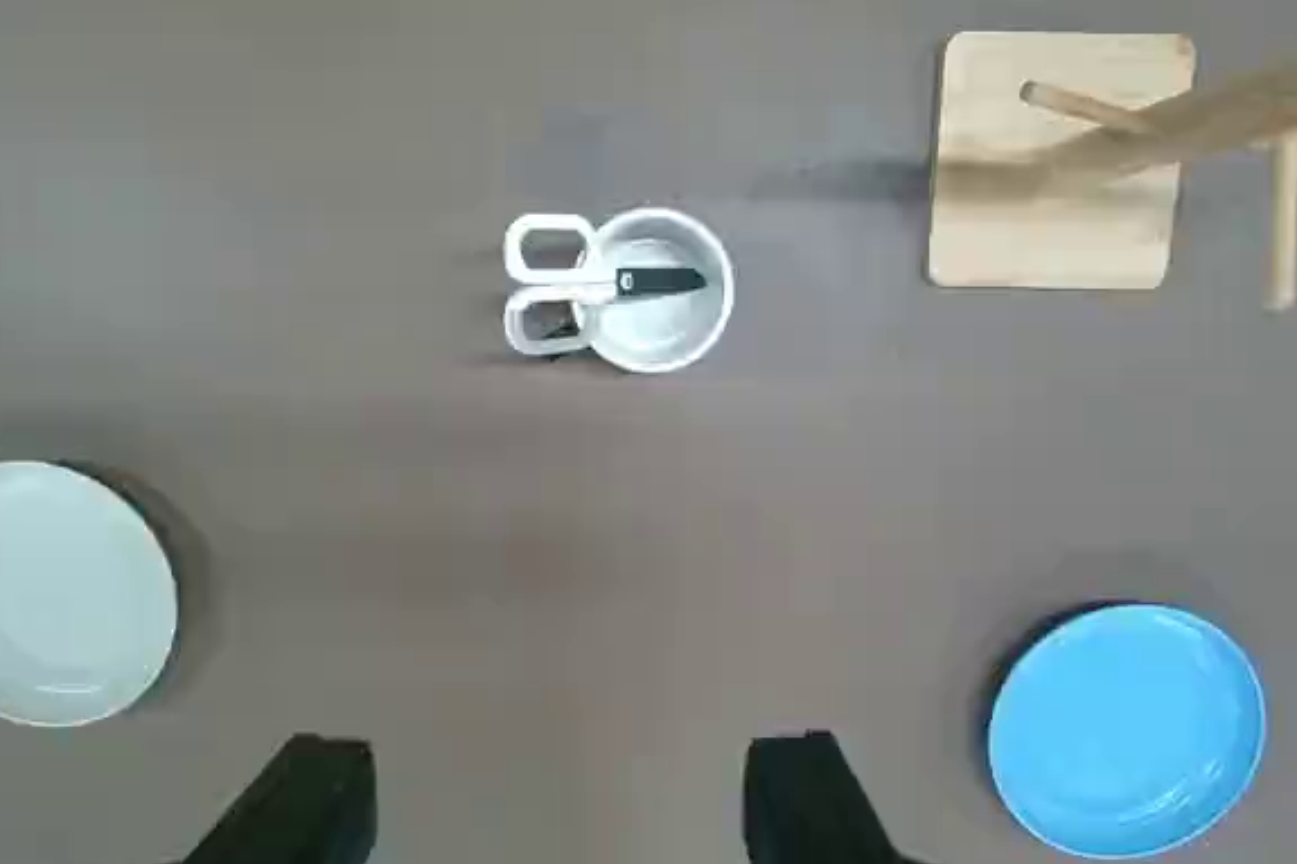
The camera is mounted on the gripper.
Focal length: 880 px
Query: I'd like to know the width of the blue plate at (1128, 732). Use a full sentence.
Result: The blue plate at (1128, 732) is roughly 20.0 cm across.
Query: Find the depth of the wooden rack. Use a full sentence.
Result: The wooden rack has a depth from the camera of 56.1 cm.
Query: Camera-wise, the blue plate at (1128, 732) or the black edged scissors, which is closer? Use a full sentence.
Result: Comparing how far the blue plate at (1128, 732) and the black edged scissors are from the camera, the nearer is the black edged scissors.
